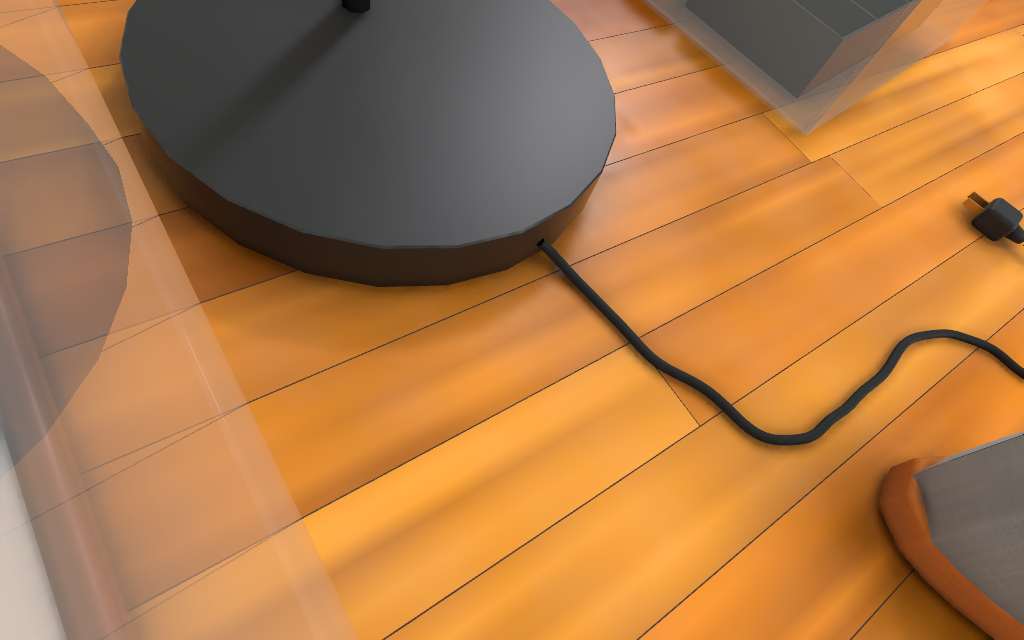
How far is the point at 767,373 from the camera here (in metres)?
0.340

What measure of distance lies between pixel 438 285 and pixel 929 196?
1.341 ft

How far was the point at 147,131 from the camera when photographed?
286 millimetres

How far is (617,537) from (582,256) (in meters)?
0.159

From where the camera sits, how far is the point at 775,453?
0.314 meters

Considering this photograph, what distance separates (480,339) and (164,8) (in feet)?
0.821

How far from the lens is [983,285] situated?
1.408 ft

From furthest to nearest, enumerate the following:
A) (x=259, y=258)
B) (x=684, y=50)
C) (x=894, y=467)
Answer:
(x=684, y=50) → (x=894, y=467) → (x=259, y=258)

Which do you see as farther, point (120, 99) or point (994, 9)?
point (994, 9)

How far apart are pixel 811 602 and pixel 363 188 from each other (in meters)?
0.291

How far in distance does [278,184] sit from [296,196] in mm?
11

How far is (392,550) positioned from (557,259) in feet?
0.571

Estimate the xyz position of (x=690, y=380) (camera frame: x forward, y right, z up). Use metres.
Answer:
(0.319, 0.096, -0.032)

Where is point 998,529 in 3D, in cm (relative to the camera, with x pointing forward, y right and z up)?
(25.6, 21.0, -9.0)

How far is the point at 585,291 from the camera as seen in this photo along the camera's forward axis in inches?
13.11

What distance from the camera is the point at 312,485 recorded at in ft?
0.822

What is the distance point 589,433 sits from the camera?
29.4 cm

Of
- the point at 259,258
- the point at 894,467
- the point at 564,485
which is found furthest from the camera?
the point at 894,467

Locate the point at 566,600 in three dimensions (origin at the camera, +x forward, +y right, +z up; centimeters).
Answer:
(25.2, 2.3, -11.9)

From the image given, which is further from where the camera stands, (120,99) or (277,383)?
(120,99)

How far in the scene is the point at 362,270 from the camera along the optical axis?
11.61 inches

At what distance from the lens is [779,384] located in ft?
1.109

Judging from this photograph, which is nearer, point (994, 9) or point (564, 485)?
point (564, 485)
